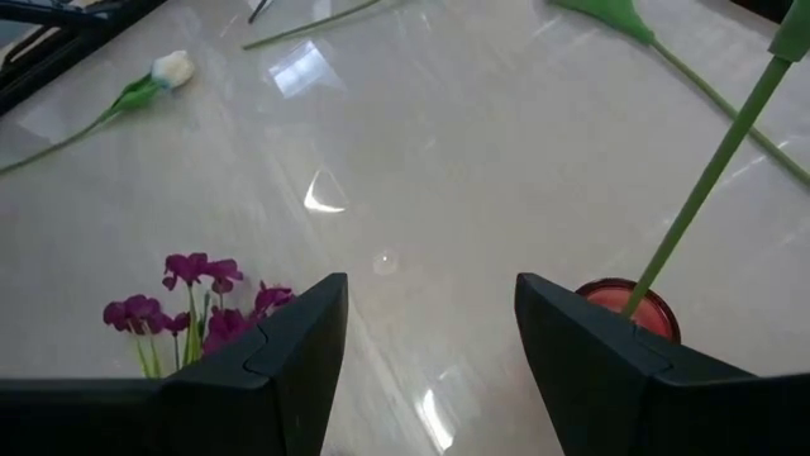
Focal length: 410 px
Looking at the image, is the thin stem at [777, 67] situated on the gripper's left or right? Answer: right
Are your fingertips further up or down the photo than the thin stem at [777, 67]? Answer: down
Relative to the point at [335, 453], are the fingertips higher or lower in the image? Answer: higher
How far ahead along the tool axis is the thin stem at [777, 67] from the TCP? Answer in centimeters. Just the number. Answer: 1.3
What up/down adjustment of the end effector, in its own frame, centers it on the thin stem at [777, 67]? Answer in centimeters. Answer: 5.7 up
